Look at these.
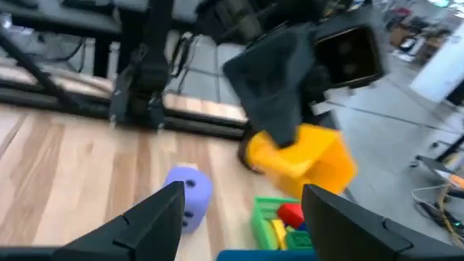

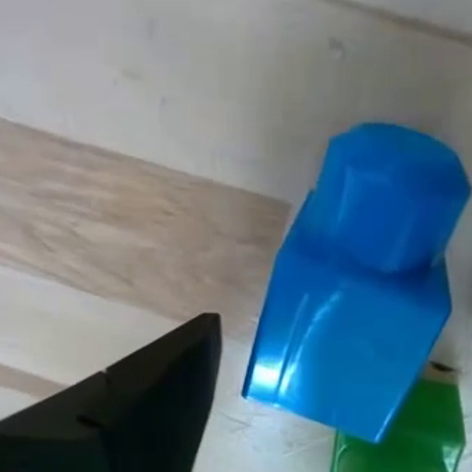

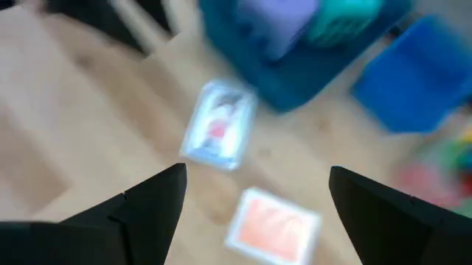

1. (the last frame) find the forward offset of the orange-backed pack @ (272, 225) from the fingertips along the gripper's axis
Around 12.6 centimeters.
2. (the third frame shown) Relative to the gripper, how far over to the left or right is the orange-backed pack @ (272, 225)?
3.2 centimeters to the right.
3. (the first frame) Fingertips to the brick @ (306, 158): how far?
Around 4.2 centimeters.
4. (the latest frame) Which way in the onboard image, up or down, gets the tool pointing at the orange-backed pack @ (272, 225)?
Down.
